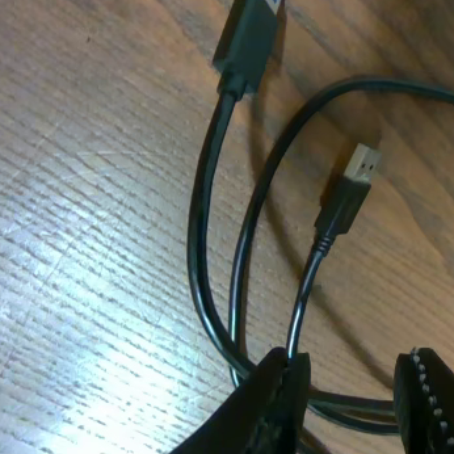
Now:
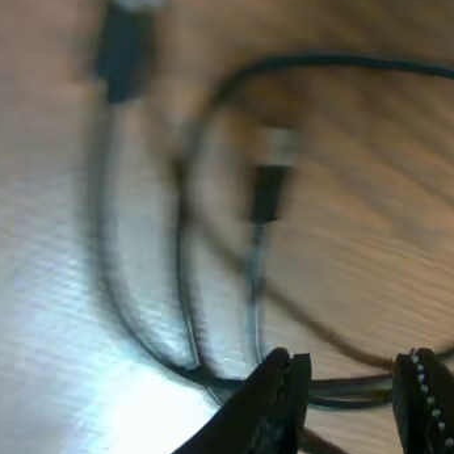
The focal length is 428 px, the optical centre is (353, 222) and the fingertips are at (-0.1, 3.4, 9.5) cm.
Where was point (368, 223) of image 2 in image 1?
[423, 253]
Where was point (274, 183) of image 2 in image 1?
[356, 199]
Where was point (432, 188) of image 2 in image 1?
out of view
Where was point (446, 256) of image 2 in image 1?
out of view
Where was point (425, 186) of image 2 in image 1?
out of view
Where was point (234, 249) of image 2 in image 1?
[297, 253]
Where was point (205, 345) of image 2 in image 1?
[249, 339]
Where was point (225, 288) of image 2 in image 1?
[278, 287]
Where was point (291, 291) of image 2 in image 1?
[341, 305]
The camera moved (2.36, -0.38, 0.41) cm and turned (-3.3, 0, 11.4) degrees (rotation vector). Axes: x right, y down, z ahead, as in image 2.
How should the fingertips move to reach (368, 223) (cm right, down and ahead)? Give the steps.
Match in image 1: (423, 253)
Lens distortion: small
With the camera's turn undone = (423, 253) rotated by (3.3, 0, -11.4) degrees = (425, 214)
Parallax in x = 425 - 368 = 57 px
Pixels from centre = 425 - 353 = 72 px
Depth = (focal length × move right - pixels from centre × move ahead) / parallax = (428 × 2.36 - 72 × 0.41) / 57 = (1010.08 - 29.52) / 57 = 980.56 / 57 = 17.2 cm
Right of the camera = (x - centre x) × depth / focal length = (368 - 353) × 17.2 / 428 = 0.6 cm
Down from the camera = (y - centre y) × depth / focal length = (223 - 222) × 17.2 / 428 = 0.0 cm
From the fingertips = (right, down, depth) - fingertips = (0.6, 0.0, 17.2) - (-0.1, 3.4, 9.5) = (0.7, -3.4, 7.7) cm
Between the fingers? no
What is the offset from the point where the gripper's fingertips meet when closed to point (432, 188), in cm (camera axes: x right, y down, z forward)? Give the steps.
Match in image 1: out of view, so can't triangulate
Depth by eye ≈ 17.3 cm
Right of the camera = (x - centre x) × depth / focal length = (432 - 353) × 17.3 / 428 = 3.2 cm
Down from the camera = (y - centre y) × depth / focal length = (188 - 222) × 17.3 / 428 = -1.4 cm
From the fingertips = (right, down, depth) - fingertips = (3.2, -1.4, 17.3) - (-0.1, 3.4, 9.5) = (3.3, -4.8, 7.8) cm
Between the fingers? no
